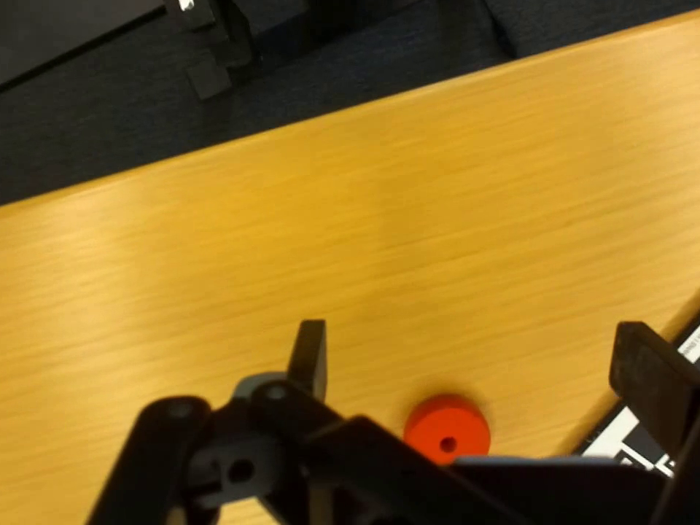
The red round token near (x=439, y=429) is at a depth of 22.1 cm.
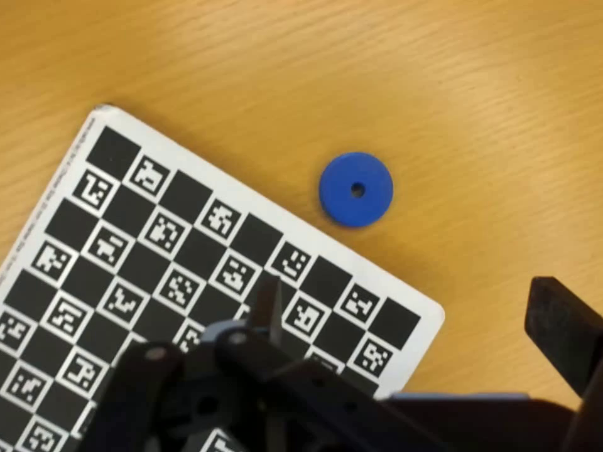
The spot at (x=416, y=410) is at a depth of 9.1 cm.
